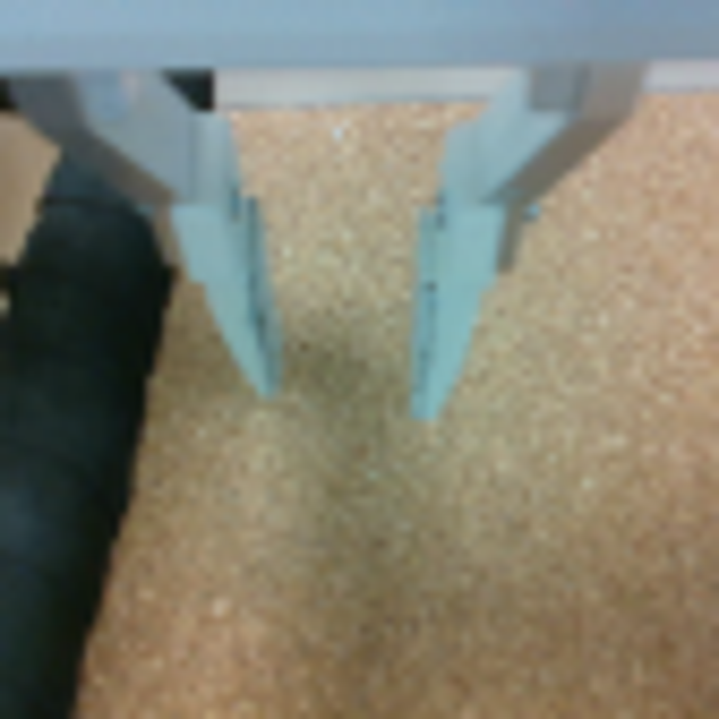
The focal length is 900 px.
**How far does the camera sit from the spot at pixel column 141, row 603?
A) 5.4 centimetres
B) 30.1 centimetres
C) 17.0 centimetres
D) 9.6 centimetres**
B)

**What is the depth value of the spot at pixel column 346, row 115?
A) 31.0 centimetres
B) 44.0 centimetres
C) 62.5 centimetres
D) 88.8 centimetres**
B)

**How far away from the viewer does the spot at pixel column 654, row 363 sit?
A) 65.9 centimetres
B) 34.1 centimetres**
B)

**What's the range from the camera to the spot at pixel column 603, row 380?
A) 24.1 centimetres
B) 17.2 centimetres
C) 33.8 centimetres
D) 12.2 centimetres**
C)

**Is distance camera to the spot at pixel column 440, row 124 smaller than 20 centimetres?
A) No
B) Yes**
A)

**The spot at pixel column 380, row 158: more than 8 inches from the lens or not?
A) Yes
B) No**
A)

